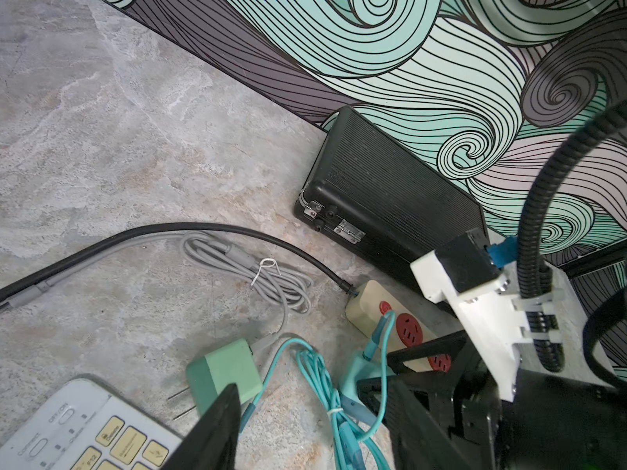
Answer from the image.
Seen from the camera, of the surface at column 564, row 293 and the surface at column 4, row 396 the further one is the surface at column 564, row 293.
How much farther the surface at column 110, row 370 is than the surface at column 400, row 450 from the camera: 10.6 cm.
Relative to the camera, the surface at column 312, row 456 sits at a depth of 21.4 cm.
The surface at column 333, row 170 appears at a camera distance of 31.2 cm.
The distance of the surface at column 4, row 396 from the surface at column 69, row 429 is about 4.2 cm.
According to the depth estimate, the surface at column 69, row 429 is 15.9 cm from the camera.
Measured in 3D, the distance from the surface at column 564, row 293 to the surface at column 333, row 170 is 65.0 cm.
